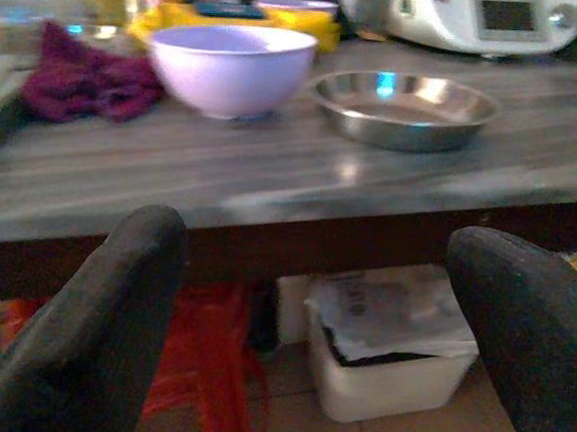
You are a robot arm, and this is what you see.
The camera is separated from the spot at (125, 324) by 0.07 m.
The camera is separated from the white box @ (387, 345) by 0.74 m.
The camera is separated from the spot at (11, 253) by 0.23 m.
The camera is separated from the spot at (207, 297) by 0.53 m.
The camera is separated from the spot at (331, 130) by 0.34 m.
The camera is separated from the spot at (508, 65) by 0.61 m.
